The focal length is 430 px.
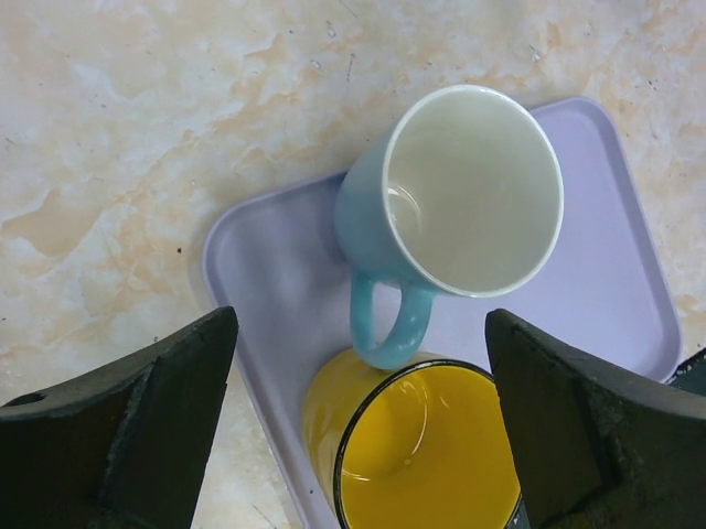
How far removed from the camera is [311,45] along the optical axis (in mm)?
255

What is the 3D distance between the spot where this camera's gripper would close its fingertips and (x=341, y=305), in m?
0.101

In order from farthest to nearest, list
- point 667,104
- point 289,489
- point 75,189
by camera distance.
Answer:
1. point 667,104
2. point 289,489
3. point 75,189

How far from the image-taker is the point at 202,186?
231mm

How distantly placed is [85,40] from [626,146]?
36.9 cm

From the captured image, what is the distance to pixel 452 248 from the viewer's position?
0.224 metres

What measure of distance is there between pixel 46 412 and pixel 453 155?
189mm

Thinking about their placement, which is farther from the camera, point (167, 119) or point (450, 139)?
point (167, 119)

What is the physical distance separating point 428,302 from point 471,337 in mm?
126

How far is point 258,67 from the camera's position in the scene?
244mm

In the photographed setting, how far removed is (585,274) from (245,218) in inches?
9.47

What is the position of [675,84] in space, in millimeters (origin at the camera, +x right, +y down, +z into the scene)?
(266, -152, 358)

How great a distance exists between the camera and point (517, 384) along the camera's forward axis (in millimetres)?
119

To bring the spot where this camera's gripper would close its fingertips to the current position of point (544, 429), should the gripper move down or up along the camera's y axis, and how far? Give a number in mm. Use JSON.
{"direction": "down", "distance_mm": 20}

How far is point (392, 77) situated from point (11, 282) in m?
0.235

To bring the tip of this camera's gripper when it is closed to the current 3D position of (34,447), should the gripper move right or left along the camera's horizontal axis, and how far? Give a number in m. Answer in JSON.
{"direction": "left", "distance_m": 0.046}

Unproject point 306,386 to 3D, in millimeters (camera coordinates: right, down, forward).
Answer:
(-29, 67, 240)

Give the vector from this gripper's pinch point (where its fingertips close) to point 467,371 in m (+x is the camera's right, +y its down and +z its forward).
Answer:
(0.044, 0.025, 0.029)

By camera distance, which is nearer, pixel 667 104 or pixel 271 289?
pixel 271 289

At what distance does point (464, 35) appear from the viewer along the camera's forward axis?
0.957 feet

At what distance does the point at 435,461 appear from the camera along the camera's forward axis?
0.228m

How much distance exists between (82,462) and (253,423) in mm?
173

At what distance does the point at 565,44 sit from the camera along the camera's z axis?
321 millimetres

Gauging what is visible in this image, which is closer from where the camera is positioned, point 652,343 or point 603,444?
point 603,444

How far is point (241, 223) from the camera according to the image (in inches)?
9.19

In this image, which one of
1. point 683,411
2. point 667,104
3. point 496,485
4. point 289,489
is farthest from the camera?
point 667,104

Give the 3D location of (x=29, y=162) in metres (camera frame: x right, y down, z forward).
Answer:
(-0.159, -0.050, 0.206)
